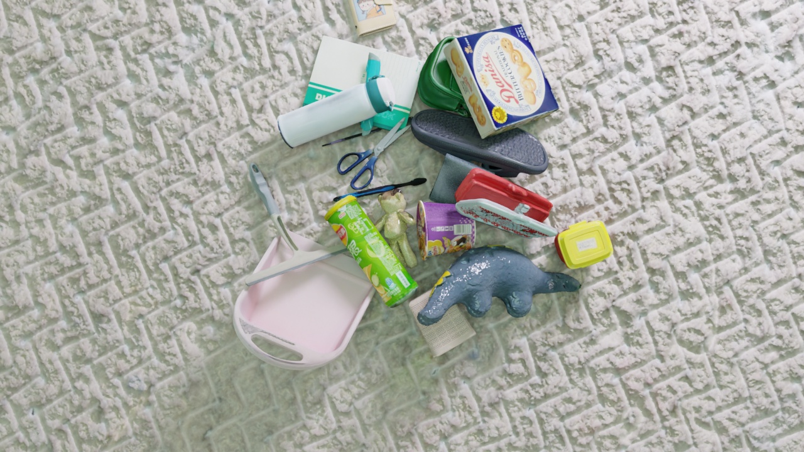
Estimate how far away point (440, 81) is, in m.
1.058
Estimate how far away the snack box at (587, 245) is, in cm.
108.6
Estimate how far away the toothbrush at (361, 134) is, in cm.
113.5
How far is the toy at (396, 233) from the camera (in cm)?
111.1
